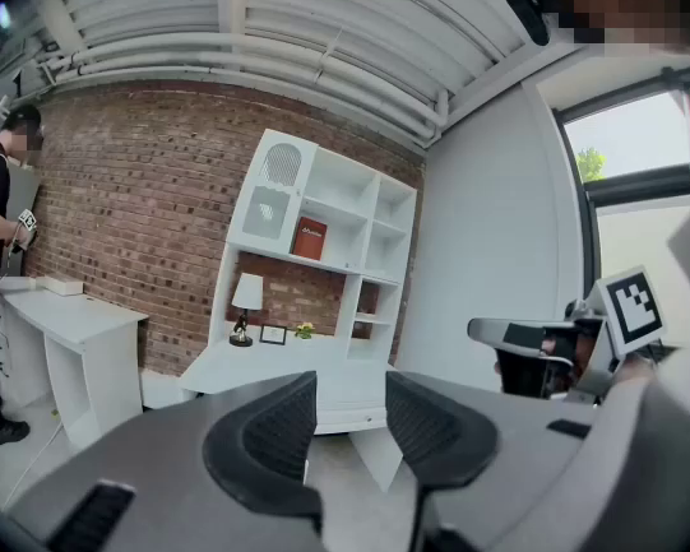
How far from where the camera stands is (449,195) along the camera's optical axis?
1370mm

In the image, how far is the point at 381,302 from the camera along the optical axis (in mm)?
1309

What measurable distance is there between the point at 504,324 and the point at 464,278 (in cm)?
115.2

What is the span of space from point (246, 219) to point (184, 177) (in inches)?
28.68

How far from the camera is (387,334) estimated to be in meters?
1.172

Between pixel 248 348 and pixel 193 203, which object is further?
pixel 193 203

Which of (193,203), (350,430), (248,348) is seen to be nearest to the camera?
(350,430)

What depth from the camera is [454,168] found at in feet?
4.442

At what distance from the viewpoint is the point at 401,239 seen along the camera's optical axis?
4.115 feet

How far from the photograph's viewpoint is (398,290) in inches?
46.45

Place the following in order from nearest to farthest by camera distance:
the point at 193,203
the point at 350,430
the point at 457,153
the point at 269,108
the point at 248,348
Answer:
the point at 350,430, the point at 248,348, the point at 193,203, the point at 269,108, the point at 457,153

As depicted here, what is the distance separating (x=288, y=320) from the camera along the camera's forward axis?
1.237 metres

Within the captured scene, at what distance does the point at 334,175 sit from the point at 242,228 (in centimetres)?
72.2

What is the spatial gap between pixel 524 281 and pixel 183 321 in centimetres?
198.3

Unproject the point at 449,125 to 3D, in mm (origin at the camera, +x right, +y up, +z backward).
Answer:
(924, 1356, -1331)

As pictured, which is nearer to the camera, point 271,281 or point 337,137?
point 271,281

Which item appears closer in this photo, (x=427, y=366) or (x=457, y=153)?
(x=427, y=366)

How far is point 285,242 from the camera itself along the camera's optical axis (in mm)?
914

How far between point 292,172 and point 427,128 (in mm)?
1249

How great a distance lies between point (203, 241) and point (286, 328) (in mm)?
762

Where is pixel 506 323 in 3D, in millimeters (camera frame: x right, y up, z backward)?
(157, -46, -151)

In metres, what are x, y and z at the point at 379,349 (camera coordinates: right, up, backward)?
(0.224, -0.487, -1.203)

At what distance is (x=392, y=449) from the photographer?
0.852 meters
